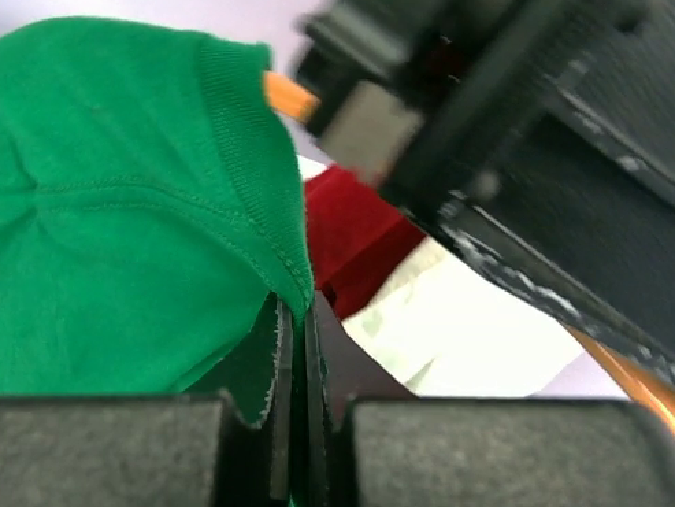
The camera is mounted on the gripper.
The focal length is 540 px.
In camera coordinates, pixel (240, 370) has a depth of 89 mm.
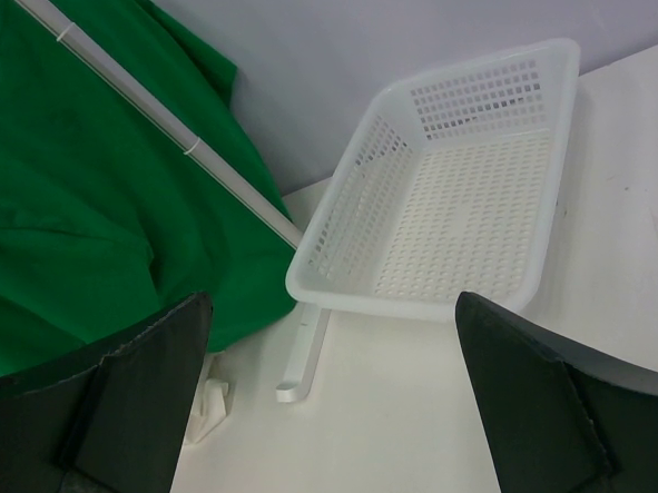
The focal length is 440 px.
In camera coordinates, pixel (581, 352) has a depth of 90 mm.
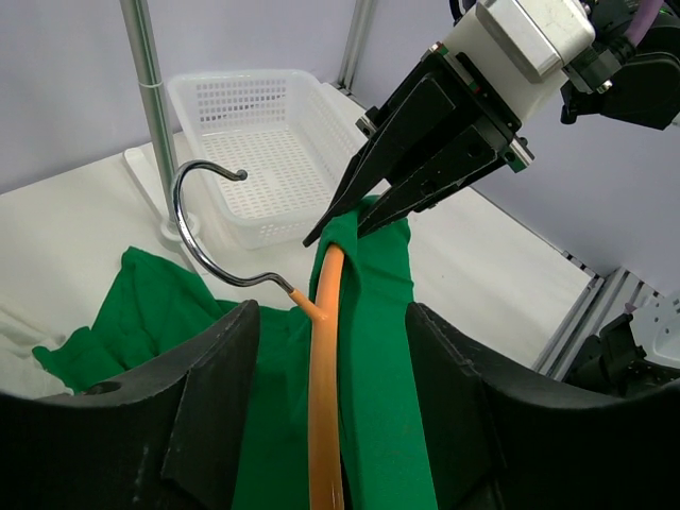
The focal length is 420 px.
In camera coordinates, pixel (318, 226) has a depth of 256 mm.
